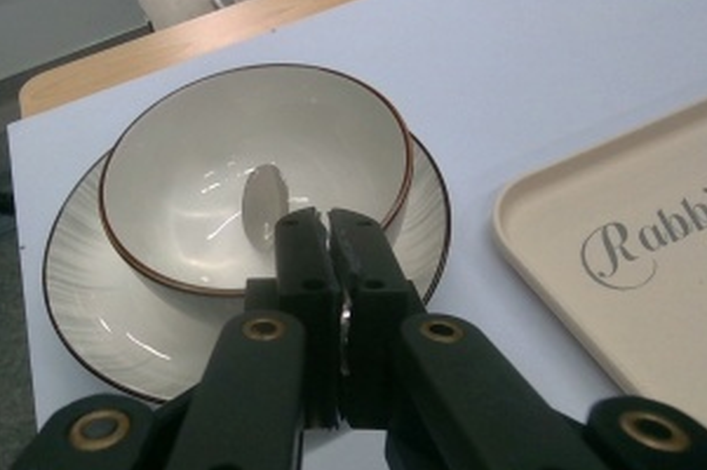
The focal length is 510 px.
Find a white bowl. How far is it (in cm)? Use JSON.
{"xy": [294, 118], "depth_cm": 22.2}
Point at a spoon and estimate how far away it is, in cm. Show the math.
Pixel: (266, 191)
Edge pixels: (265, 165), (265, 247)
Apparent size = 247 − 165 = 82 px
Real size ≈ 3.5 cm
Distance = focal length × real size / apparent size = 510 × 3.5 / 82 = 21.8 cm
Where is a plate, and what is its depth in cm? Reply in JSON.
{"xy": [137, 330], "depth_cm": 21.9}
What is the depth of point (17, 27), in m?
1.48
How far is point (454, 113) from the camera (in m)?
0.29
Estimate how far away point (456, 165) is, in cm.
27.0
